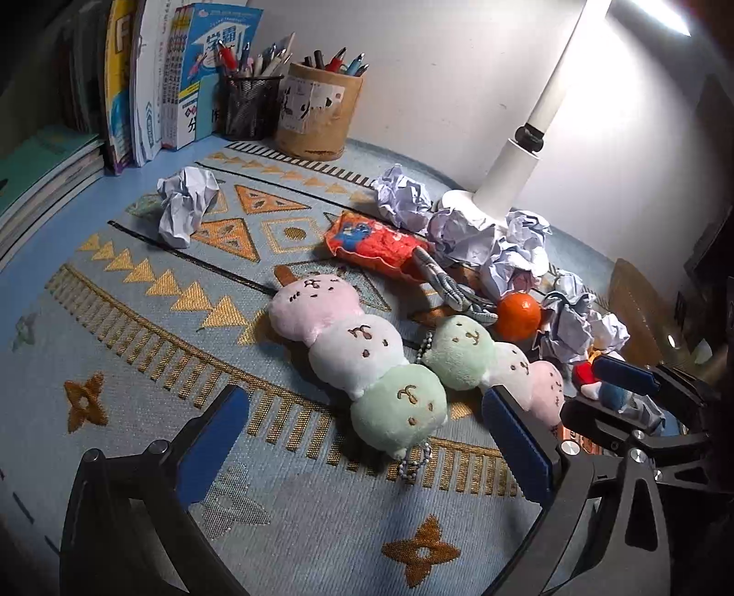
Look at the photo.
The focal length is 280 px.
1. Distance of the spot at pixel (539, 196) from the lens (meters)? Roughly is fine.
It's roughly 0.35 m from the lens.
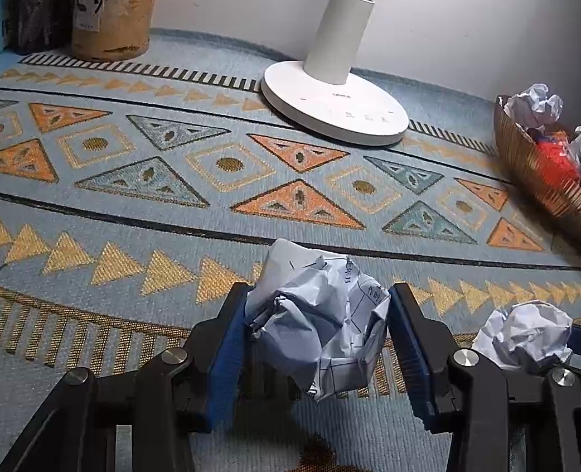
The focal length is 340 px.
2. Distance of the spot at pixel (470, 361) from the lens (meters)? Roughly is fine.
It's roughly 0.07 m from the lens.
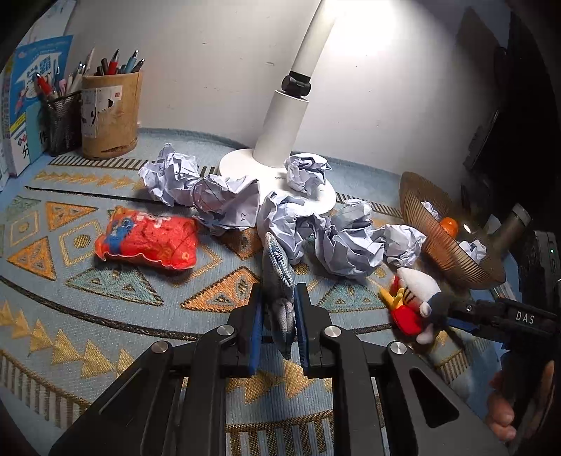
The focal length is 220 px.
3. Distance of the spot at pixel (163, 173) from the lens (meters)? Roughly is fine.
It's roughly 0.18 m from the lens.
